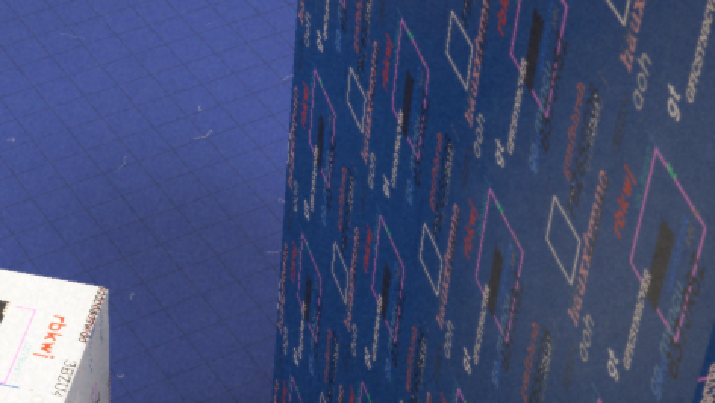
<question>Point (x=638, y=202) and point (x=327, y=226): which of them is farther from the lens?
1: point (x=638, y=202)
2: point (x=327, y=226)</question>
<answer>2</answer>
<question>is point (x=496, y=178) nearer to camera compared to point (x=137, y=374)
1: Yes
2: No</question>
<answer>1</answer>
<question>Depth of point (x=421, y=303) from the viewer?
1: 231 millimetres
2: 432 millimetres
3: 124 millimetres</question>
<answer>2</answer>
